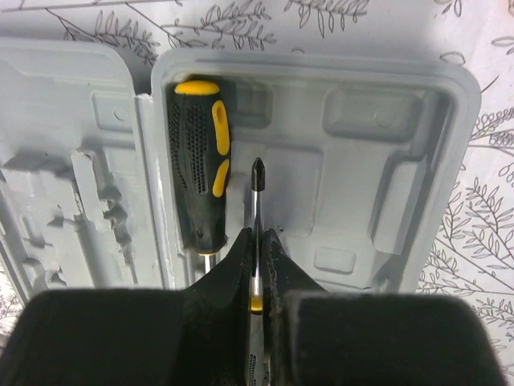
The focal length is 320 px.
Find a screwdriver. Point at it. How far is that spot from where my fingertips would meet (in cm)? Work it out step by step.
Where the fingertips would meet: at (258, 236), depth ≈ 14.9 cm
Screwdriver: at (198, 128), depth ≈ 12.5 cm
Forward = object depth − fingertip depth = 12.5 − 14.9 = -2.4 cm
Right of the fingertips ≈ -2.4 cm
Down from the fingertips ≈ -4.6 cm
Total distance = √(forward² + right² + down²) = √((-2.4)² + (-2.4)² + (-4.6)²) = 5.7 cm
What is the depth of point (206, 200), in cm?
14.4
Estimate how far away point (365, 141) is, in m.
0.13
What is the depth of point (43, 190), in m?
0.18
